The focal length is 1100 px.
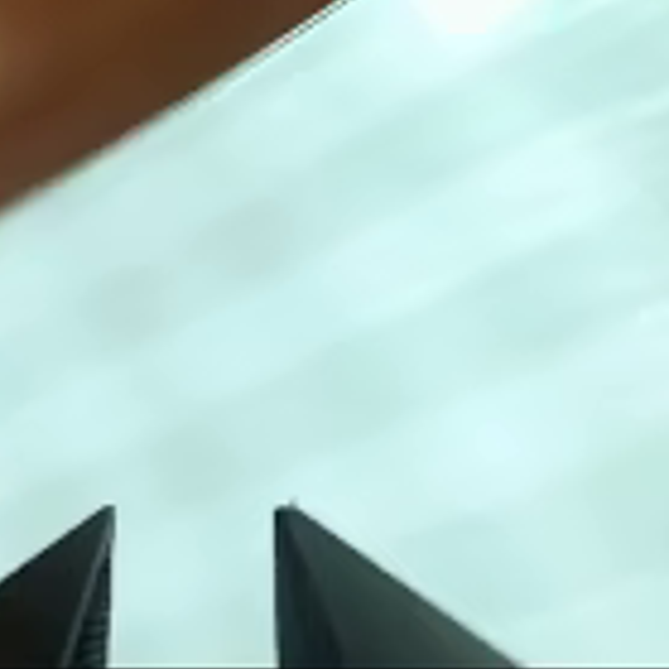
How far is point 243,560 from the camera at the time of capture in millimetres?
440

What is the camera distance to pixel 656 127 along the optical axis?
0.436 meters

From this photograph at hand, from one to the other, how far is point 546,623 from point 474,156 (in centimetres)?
18.3

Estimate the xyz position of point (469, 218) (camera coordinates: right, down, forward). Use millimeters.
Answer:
(53, -46, 449)

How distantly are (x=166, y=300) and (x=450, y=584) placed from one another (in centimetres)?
17.4

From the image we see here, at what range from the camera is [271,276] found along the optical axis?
18.52 inches

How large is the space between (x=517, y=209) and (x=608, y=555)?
0.445 feet

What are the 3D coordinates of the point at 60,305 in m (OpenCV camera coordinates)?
(-0.128, -0.013, 0.505)

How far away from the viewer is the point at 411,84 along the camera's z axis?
475 mm

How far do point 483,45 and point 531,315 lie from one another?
0.120 metres

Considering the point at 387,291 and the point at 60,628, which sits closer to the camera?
the point at 60,628

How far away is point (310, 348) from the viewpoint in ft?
1.492

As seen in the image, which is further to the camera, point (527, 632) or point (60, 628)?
point (527, 632)

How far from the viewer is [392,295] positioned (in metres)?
0.449

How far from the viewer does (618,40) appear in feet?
1.478

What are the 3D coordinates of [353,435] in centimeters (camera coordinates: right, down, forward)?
(0.7, 4.0, 43.8)

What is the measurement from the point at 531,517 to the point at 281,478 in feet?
0.321

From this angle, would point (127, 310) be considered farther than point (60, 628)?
Yes

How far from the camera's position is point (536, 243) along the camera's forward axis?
437mm

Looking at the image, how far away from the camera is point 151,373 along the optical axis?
47.8 centimetres
